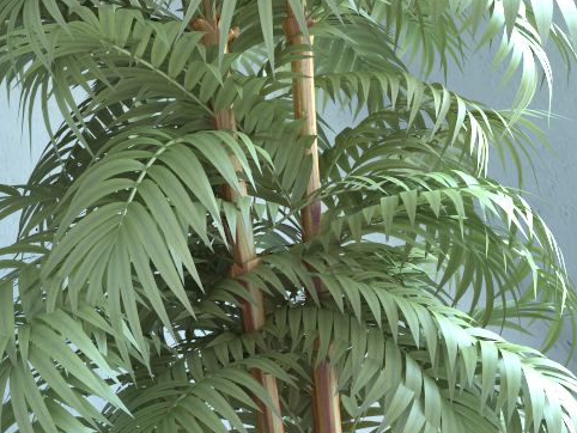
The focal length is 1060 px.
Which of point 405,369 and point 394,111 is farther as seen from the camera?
point 394,111

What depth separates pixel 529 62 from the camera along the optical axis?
3.11ft

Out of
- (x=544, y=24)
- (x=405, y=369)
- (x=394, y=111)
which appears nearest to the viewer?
(x=544, y=24)

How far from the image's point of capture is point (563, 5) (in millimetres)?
792

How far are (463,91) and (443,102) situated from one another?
1.16 metres

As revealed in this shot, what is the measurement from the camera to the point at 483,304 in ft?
9.05

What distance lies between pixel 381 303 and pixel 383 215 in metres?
0.12

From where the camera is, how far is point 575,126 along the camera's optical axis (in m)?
2.19

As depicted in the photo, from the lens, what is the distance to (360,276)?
108 cm

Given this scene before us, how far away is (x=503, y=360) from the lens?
3.26ft

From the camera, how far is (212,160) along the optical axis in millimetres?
942

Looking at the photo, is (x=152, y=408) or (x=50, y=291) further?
(x=152, y=408)

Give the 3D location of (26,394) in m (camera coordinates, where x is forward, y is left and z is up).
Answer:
(0.81, 0.20, -0.13)

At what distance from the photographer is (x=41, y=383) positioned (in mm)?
922

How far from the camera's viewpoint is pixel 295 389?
3.81 feet

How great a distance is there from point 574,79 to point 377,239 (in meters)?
0.69

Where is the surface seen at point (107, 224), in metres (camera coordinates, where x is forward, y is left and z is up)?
(0.90, 0.15, -0.01)

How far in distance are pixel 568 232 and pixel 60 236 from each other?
1789 mm

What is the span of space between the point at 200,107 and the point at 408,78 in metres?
0.26

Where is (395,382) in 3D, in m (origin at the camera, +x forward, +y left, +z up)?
(0.99, -0.10, -0.15)

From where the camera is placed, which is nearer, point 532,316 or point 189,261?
point 189,261

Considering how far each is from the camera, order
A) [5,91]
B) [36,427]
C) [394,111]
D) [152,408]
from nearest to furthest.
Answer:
[36,427], [152,408], [394,111], [5,91]

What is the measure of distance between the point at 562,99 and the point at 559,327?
0.95 m
